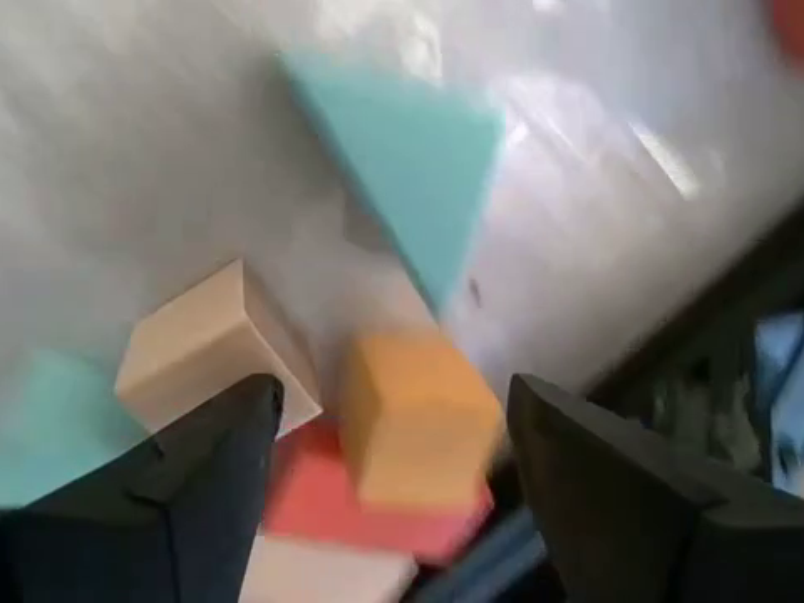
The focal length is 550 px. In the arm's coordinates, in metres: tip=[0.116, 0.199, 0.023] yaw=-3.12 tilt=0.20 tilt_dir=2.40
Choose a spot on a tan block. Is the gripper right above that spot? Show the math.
Tan block: pixel (208, 349)
Spot straight below the gripper: (366, 314)
Offset right in the image ≈ -0.035 m
Offset up in the image ≈ 0.014 m, after correcting for the viewing angle (in raw pixels, the point is below the landing spot)
Image right, in the arm's axes = (cos(yaw), sin(yaw)) = (cos(-3.12), sin(-3.12)) = (-1.000, -0.022)
Image up, in the arm's axes = (-sin(yaw), cos(yaw)) = (0.022, -1.000)
Move = offset right * image right + offset up * image up = -0.035 * (-1.000, -0.022) + 0.014 * (0.022, -1.000) = (0.035, -0.013) m
New position = tip + move = (0.116, 0.199) + (0.035, -0.013) = (0.151, 0.186) m
Distance to move = sqrt(0.035^2 + (-0.013)^2) = 0.037 m
Lined up (within 0.02 m)? 0.037 >= 0.02, so no
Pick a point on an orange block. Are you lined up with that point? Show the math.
Orange block: pixel (416, 416)
Spot straight below the gripper: (366, 314)
Offset right in the image ≈ 0.007 m
Offset up in the image ≈ -0.009 m
Image right, in the arm's axes = (cos(yaw), sin(yaw)) = (cos(-3.12), sin(-3.12)) = (-1.000, -0.022)
Image up, in the arm's axes = (-sin(yaw), cos(yaw)) = (0.022, -1.000)
Move = offset right * image right + offset up * image up = 0.007 * (-1.000, -0.022) + (-0.009) * (0.022, -1.000) = (-0.007, 0.009) m
New position = tip + move = (0.116, 0.199) + (-0.007, 0.009) = (0.109, 0.208) m
Distance to move = sqrt((-0.007)^2 + 0.009^2) = 0.011 m
Lined up (within 0.02 m)? 0.011 < 0.02, so yes
